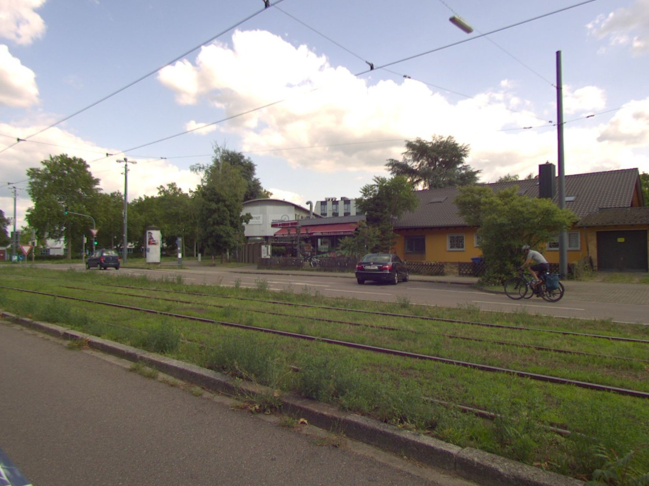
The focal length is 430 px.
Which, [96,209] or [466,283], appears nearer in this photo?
[466,283]

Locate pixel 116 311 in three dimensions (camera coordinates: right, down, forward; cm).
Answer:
(-515, 165, 1080)

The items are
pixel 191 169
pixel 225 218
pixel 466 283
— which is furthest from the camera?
pixel 191 169

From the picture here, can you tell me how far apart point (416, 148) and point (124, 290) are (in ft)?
168

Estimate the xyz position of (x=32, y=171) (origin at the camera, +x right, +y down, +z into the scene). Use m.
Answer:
(-49.28, -11.76, 73.24)

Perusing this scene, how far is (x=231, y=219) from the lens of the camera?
149ft

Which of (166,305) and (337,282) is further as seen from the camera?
(337,282)

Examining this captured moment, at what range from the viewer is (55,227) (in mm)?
72640

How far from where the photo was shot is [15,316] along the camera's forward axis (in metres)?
9.12

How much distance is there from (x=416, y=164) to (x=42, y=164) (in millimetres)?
63997

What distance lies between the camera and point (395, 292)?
1674 centimetres

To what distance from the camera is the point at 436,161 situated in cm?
6188

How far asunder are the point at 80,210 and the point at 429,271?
217 ft

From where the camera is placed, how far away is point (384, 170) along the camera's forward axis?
214 feet

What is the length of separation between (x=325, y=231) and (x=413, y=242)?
727 cm

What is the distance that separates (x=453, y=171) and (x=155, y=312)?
5262 centimetres

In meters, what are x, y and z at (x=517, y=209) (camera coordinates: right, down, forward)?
(7.59, -1.28, 16.80)

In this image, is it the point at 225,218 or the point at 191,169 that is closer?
the point at 225,218

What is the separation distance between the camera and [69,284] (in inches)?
822

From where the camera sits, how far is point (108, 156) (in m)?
18.0

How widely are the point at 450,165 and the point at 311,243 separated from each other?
2822 centimetres

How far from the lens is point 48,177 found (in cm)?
7331

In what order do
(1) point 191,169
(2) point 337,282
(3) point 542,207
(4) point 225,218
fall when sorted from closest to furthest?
(3) point 542,207 < (2) point 337,282 < (4) point 225,218 < (1) point 191,169
